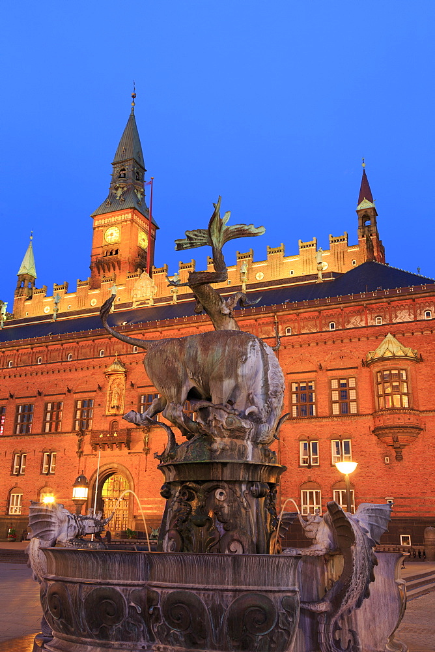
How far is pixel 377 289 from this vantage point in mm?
34562

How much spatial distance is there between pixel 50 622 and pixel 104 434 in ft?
106

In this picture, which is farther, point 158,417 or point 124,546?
point 158,417

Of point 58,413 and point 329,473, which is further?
point 58,413

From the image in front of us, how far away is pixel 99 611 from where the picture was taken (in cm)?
655

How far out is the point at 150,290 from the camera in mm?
47938

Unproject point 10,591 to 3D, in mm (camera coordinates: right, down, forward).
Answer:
(-4987, 6401, 14164)

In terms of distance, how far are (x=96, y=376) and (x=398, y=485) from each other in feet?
69.9

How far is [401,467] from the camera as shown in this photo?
30828 mm

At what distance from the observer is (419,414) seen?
31047 millimetres

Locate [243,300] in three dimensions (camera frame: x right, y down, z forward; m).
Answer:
(0.46, -0.45, 10.55)

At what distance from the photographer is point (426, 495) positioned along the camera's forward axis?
29906mm

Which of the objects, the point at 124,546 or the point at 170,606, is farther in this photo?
the point at 124,546

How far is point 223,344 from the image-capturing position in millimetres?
8836

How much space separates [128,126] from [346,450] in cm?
4504

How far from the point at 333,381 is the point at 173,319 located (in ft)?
38.2

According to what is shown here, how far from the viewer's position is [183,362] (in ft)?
29.9

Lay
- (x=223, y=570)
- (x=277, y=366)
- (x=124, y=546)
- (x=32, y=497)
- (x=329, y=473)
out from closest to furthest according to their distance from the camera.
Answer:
1. (x=223, y=570)
2. (x=277, y=366)
3. (x=124, y=546)
4. (x=329, y=473)
5. (x=32, y=497)

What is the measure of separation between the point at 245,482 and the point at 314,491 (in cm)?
2616

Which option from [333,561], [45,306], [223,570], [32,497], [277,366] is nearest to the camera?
[223,570]

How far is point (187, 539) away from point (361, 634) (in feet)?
8.37

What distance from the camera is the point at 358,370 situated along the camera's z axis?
110ft

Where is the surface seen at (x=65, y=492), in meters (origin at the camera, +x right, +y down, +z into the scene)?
(-10.19, 11.15, 39.34)
